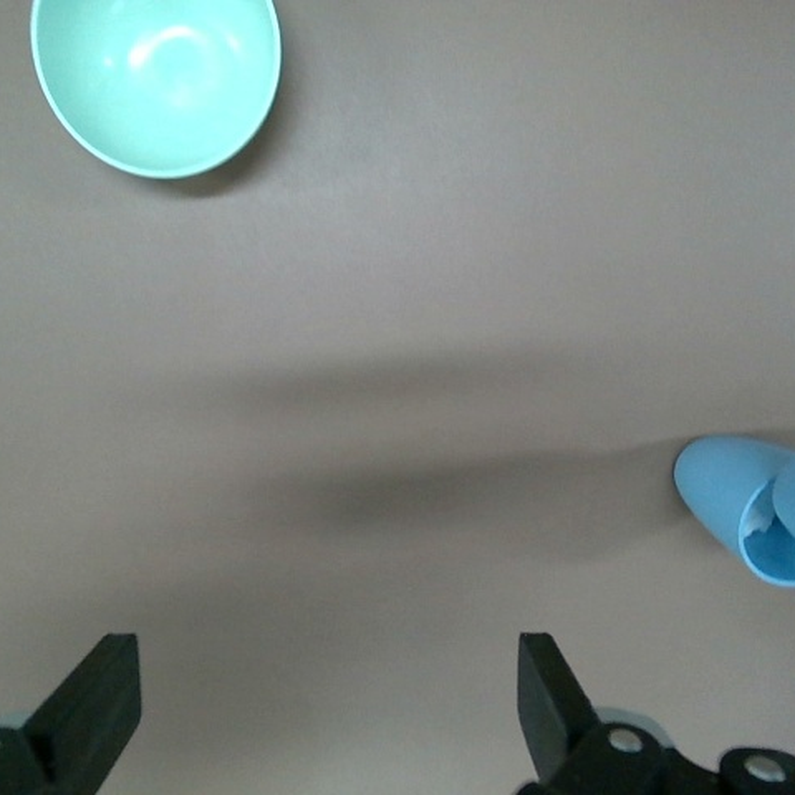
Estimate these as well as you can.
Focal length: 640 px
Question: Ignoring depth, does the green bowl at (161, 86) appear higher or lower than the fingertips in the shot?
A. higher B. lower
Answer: A

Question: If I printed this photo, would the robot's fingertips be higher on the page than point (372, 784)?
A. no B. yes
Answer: B

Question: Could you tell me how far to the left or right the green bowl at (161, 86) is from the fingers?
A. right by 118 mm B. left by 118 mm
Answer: B

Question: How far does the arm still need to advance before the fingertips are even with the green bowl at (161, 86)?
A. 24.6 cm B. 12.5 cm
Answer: A

